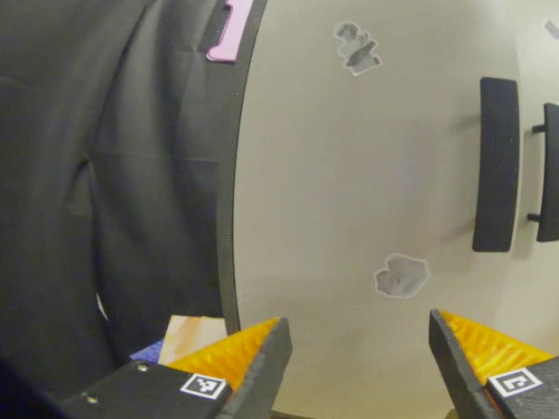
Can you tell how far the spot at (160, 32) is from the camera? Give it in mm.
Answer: About 821 mm.
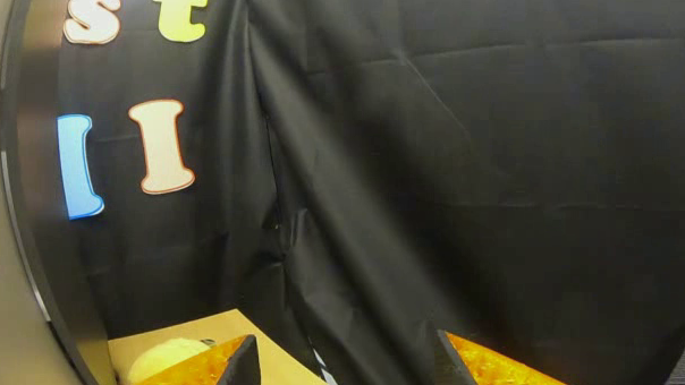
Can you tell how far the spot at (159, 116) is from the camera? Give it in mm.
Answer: About 934 mm.
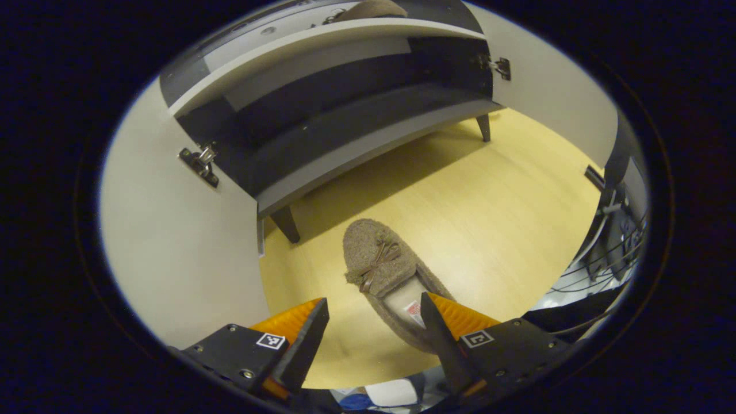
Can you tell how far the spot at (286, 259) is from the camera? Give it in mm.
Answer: About 291 mm.
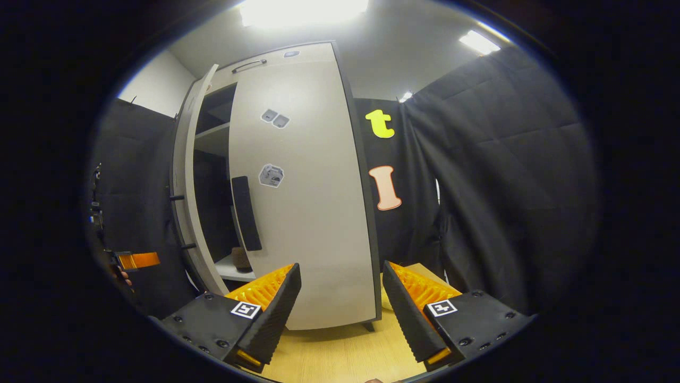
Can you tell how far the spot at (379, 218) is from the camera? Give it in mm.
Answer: About 979 mm.
